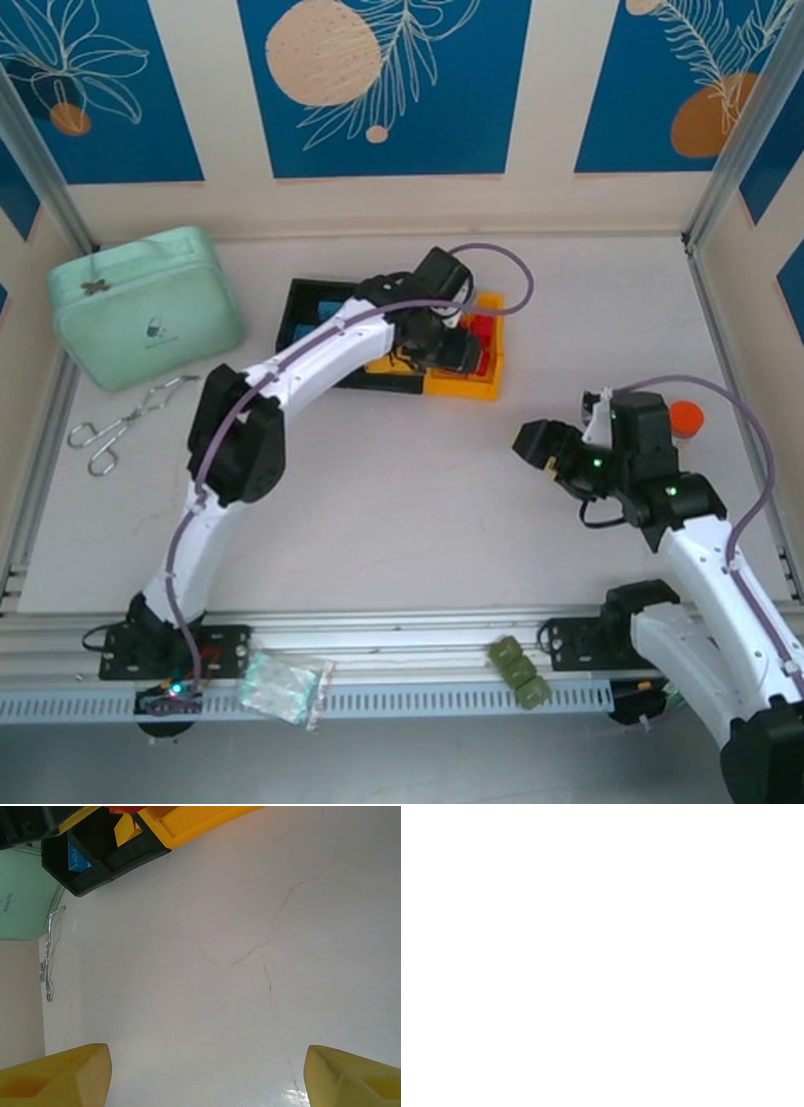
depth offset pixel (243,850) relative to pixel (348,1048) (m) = 0.060
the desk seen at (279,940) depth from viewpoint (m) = 0.223
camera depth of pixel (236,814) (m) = 0.217
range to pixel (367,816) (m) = 0.176
